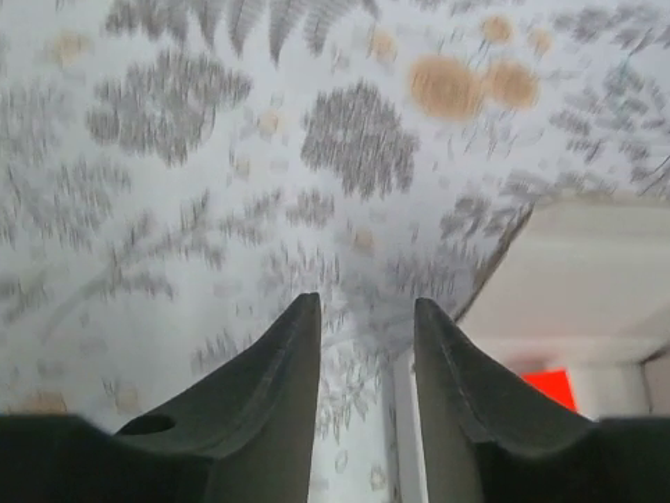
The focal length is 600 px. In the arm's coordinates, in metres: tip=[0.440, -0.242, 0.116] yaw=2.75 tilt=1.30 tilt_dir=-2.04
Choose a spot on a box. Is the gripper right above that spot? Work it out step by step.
Box: pixel (624, 282)
Where the gripper would land: (303, 382)
Gap right in the picture ≈ 0.095 m
Gap up in the picture ≈ 0.023 m
Picture right, in the arm's axes = (cos(yaw), sin(yaw)) = (cos(2.75), sin(2.75)) = (-0.924, 0.382)
Picture up, in the arm's axes = (-sin(yaw), cos(yaw)) = (-0.382, -0.924)
Move = gap right × picture right + gap up × picture up = 0.095 × (-0.924, 0.382) + 0.023 × (-0.382, -0.924) = (-0.097, 0.015) m
New position = tip + move = (0.440, -0.242) + (-0.097, 0.015) = (0.343, -0.227) m
Distance to move = √((-0.097)² + 0.015²) = 0.098 m
Lined up (within 0.02 m)? 0.098 ≥ 0.02, so no
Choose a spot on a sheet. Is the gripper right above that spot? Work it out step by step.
Sheet: pixel (170, 109)
Where the gripper would land: (303, 382)
Gap right in the picture ≈ -0.069 m
Gap up in the picture ≈ 0.120 m
Picture right, in the arm's axes = (cos(yaw), sin(yaw)) = (cos(2.75), sin(2.75)) = (-0.924, 0.382)
Picture up, in the arm's axes = (-sin(yaw), cos(yaw)) = (-0.382, -0.924)
Move = gap right × picture right + gap up × picture up = -0.069 × (-0.924, 0.382) + 0.120 × (-0.382, -0.924) = (0.018, -0.137) m
New position = tip + move = (0.440, -0.242) + (0.018, -0.137) = (0.458, -0.379) m
Distance to move = √(0.018² + (-0.137)²) = 0.138 m
Lined up (within 0.02 m)? 0.138 ≥ 0.02, so no
